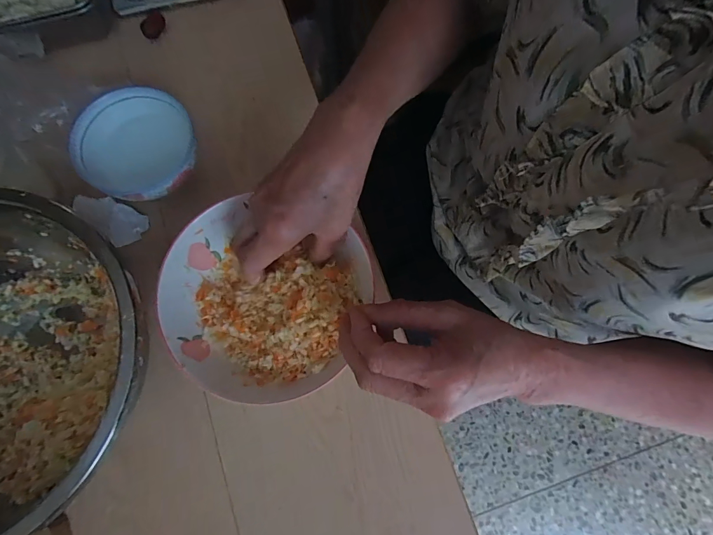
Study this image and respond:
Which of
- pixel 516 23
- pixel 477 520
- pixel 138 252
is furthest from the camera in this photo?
pixel 477 520

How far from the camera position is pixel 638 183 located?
0.691 ft

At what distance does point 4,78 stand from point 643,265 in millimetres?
514

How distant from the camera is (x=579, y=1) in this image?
20.6cm

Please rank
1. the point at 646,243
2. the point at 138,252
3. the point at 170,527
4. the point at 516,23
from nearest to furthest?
1. the point at 646,243
2. the point at 516,23
3. the point at 170,527
4. the point at 138,252

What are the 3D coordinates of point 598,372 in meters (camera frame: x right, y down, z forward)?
(0.175, 0.076, 0.270)

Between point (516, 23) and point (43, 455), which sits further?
point (43, 455)

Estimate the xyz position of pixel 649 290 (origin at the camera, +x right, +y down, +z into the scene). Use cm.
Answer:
(17.2, 1.3, 21.8)

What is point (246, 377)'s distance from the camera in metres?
0.317

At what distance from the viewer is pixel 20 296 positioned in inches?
14.01

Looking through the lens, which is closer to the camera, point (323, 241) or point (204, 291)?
point (323, 241)

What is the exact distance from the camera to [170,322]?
310mm

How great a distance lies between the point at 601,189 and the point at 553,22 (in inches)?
4.06

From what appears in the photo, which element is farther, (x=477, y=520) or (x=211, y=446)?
(x=477, y=520)

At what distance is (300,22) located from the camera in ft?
3.589

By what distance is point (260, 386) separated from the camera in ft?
1.010

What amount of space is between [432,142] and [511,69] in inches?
5.54

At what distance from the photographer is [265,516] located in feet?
1.088

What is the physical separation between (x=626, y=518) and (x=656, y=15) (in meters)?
1.096

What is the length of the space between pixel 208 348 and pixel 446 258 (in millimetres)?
256

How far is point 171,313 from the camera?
313 millimetres

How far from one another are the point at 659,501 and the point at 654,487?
3.0 cm

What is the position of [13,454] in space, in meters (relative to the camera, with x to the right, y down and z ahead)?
(-0.285, 0.155, 0.309)
